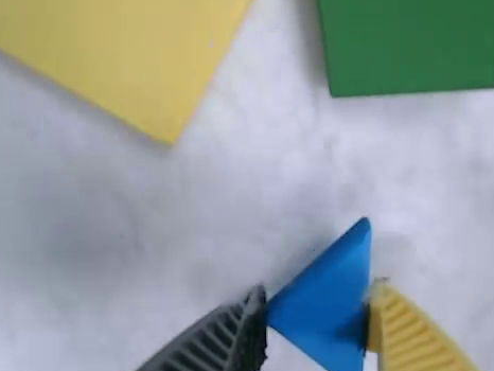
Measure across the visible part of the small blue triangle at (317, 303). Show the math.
Physical size ≈ 2.3 cm
Endpoints: (271, 301), (364, 305)
Apparent size = √((364 - 271)² + (305 - 301)²) = 93 px
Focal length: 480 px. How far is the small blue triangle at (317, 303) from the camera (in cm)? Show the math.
Distance = focal length · physical size / apparent size = 480 · 2.3 / 93 = 11.9 cm
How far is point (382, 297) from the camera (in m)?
0.116
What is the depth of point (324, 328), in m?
0.117
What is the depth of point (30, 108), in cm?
10.6
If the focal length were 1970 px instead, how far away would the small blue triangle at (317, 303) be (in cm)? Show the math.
Distance = focal length · physical size / apparent size = 1970 · 2.3 / 93 = 48.7 cm
